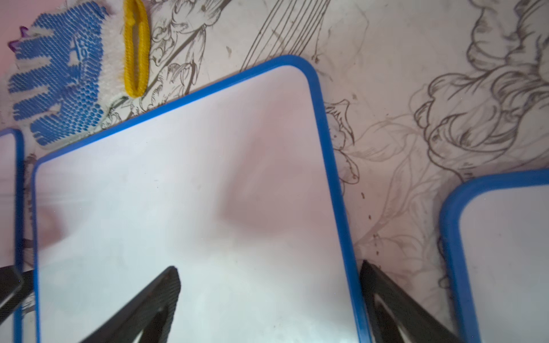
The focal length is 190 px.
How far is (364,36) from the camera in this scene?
10.3cm

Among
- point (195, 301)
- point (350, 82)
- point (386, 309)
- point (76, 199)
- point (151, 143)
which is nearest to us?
point (386, 309)

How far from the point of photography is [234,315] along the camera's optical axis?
0.121 m

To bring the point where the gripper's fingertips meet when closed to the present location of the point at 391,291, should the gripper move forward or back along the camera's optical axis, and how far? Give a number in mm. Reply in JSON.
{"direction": "back", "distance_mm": 21}

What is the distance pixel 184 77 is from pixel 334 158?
12.1 centimetres

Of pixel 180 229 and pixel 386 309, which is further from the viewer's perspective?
pixel 180 229

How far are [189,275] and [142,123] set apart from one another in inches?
4.61

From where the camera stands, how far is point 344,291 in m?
0.100

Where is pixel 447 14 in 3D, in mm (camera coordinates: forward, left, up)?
(91, -84, 68)

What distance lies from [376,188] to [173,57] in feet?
0.542

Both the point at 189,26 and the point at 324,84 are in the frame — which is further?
the point at 189,26

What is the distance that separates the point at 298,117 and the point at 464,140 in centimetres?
7.8

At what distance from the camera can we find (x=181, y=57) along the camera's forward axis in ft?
0.480

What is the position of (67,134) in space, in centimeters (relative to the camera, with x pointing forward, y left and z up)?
(18.2, 19.2, 3.0)

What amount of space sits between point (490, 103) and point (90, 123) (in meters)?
0.273

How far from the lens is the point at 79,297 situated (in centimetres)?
17.4

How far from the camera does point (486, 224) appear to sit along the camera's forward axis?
8.1 cm

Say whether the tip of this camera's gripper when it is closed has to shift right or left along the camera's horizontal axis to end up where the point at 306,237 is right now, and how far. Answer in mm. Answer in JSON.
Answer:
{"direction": "right", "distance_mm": 20}

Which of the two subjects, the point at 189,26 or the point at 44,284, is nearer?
the point at 189,26

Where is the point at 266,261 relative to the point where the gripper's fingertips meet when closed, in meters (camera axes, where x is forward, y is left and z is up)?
(0.020, 0.002, -0.002)

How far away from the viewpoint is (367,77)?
102mm

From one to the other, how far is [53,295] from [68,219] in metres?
0.072

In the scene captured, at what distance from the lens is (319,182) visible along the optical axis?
0.107 metres

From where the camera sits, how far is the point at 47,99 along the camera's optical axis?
20.0cm

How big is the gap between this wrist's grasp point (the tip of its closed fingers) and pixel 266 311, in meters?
0.034

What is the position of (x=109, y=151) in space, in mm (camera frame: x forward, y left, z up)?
(170, 142, 14)

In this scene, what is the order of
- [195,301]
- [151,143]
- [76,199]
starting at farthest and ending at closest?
[76,199] → [151,143] → [195,301]
